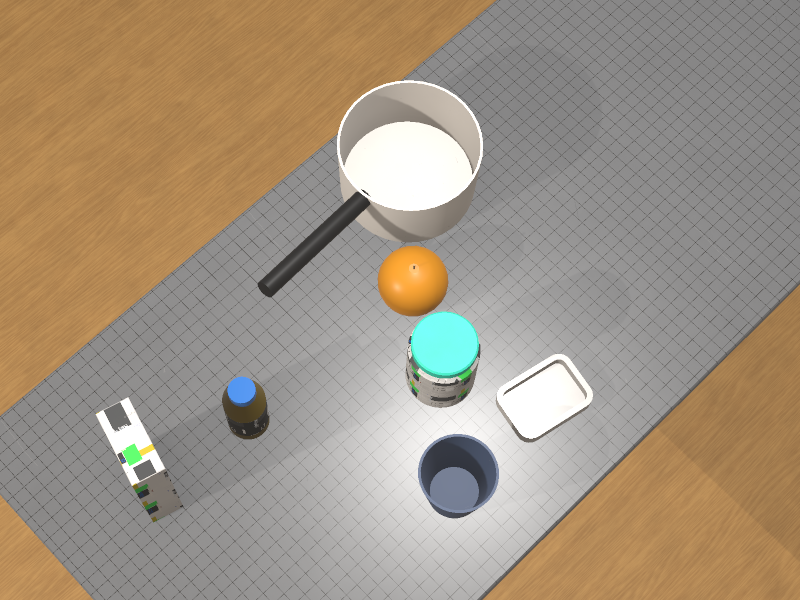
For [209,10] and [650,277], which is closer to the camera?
[650,277]

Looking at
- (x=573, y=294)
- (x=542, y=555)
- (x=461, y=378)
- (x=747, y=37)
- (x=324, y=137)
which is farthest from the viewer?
(x=324, y=137)

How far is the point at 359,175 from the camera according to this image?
1789 millimetres

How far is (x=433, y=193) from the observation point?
70.16 inches

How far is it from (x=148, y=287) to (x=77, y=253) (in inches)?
5.55

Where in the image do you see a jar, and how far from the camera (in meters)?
(442, 359), 1.587 meters

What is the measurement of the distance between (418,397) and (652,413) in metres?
0.271

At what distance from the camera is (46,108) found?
8.683 ft

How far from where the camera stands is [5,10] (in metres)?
2.720

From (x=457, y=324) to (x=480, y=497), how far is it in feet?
0.643

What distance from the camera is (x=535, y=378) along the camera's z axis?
5.574 feet

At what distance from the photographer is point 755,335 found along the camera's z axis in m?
2.517

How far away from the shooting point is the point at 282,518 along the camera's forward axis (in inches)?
64.35

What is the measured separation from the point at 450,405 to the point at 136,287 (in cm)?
99.8

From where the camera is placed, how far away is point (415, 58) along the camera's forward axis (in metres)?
2.703

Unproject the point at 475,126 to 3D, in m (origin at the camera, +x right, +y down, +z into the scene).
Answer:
(0.089, -0.203, 1.721)

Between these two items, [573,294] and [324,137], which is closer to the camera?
[573,294]

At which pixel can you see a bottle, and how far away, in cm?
[246,408], 158.6 cm

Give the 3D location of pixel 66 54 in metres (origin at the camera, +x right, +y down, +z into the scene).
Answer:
(-0.611, -0.450, 2.688)
